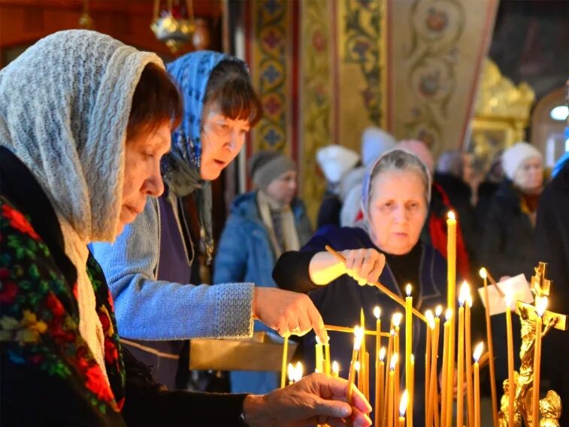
At what distance from the camera does the crucified figure on cross appear?
~1.98 m
Find the distance between the crucified figure on cross at x=529, y=341 and the woman holding candle at x=182, y=228.
~0.84 m
How far does the knitted sleeve lie from the point of view of this shot?
~2.14 m
